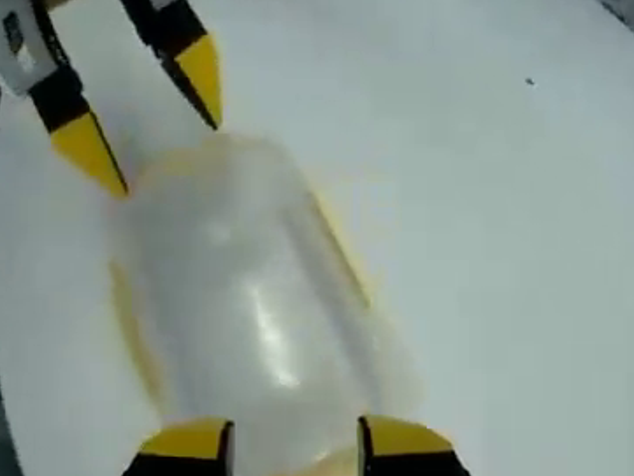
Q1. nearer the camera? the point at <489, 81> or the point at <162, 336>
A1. the point at <162, 336>

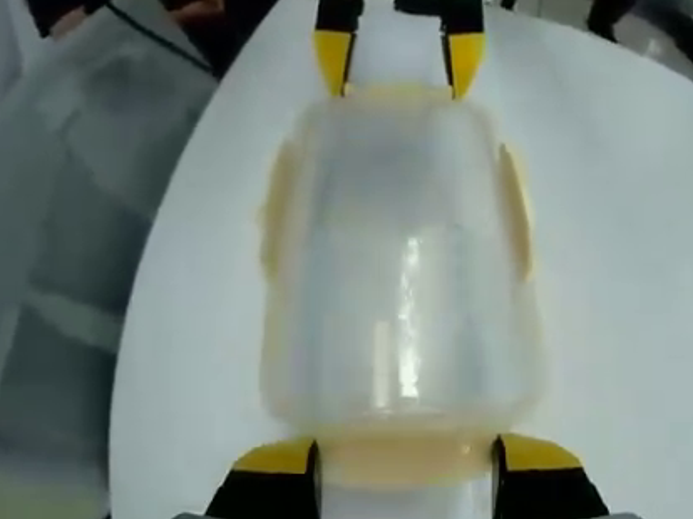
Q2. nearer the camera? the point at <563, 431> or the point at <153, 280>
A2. the point at <563, 431>

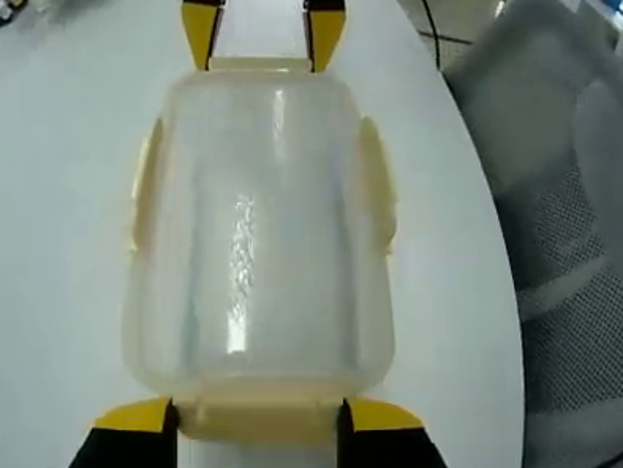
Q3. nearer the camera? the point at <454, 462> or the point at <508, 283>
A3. the point at <454, 462>

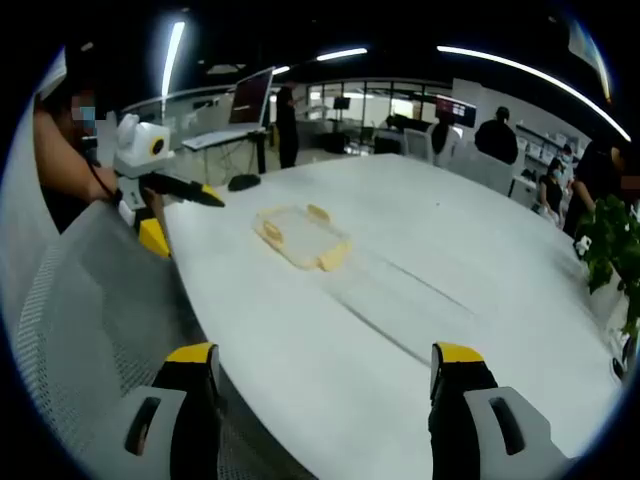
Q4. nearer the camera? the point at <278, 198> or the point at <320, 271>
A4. the point at <320, 271>

